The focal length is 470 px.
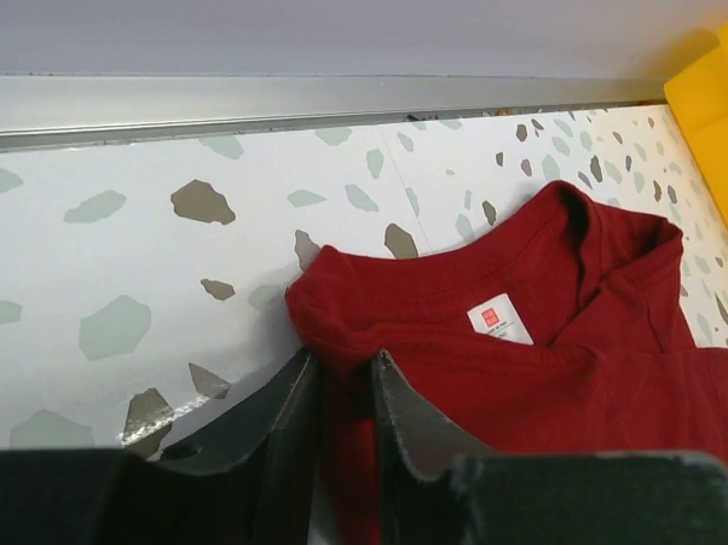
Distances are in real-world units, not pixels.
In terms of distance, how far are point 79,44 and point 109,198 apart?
0.053 m

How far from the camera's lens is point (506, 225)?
220 millimetres

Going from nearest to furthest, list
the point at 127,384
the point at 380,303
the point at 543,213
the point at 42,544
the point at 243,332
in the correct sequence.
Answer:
the point at 42,544
the point at 127,384
the point at 243,332
the point at 380,303
the point at 543,213

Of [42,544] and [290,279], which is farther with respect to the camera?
[290,279]

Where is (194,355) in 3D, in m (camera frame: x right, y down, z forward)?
(-0.048, 0.024, 0.134)

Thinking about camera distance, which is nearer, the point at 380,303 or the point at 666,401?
the point at 380,303

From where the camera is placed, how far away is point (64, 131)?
0.481 ft

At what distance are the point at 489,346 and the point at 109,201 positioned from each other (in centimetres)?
14.1

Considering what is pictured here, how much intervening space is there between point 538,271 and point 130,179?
173 millimetres

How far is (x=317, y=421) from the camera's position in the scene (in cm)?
8.8

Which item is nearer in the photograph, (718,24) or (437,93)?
(437,93)

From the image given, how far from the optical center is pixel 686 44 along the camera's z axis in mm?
383

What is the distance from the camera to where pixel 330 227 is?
174mm

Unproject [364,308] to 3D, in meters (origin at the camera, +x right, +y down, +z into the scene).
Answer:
(0.000, 0.013, 0.163)

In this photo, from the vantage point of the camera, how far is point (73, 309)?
0.402 ft

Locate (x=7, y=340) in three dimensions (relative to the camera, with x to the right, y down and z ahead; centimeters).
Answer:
(-8.6, 1.6, 11.3)

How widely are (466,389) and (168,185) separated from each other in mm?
125

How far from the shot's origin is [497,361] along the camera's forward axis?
0.186 metres

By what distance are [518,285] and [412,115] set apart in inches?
3.89

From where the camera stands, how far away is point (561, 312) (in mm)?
220

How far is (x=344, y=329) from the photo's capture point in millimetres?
148

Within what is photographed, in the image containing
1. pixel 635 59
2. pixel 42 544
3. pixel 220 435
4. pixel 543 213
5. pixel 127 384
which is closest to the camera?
pixel 42 544
